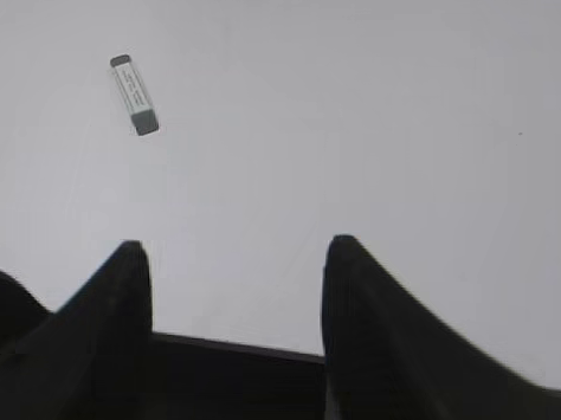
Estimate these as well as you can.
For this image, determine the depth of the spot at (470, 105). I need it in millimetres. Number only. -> 412
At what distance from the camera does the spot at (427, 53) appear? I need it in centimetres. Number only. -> 43.1
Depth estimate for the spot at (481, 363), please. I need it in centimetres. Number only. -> 8.0
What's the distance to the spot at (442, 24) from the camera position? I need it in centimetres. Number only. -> 44.5
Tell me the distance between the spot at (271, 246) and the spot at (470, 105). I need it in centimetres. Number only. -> 17.7
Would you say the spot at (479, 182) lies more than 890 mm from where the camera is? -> no
